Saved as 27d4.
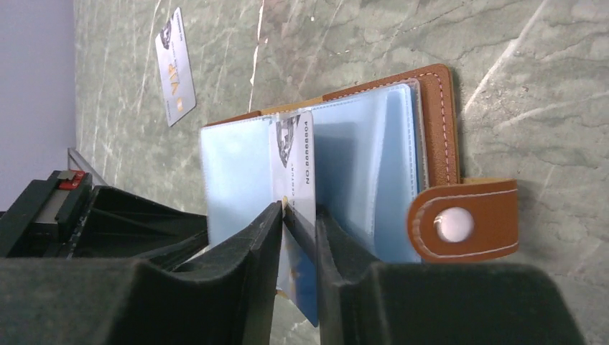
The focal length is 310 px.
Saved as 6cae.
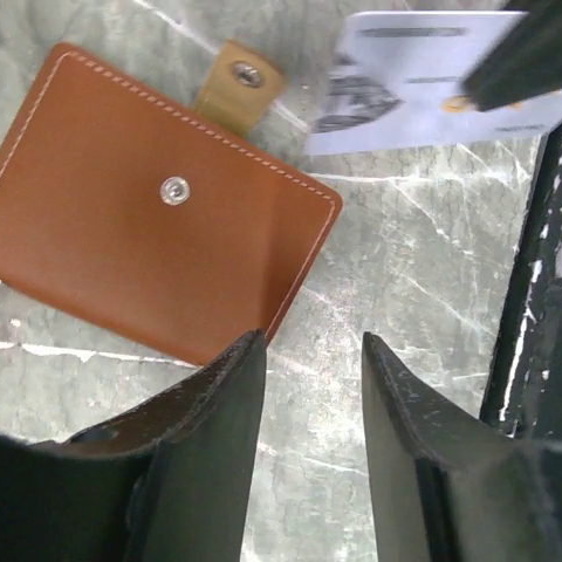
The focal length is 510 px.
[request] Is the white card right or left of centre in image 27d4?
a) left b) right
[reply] a
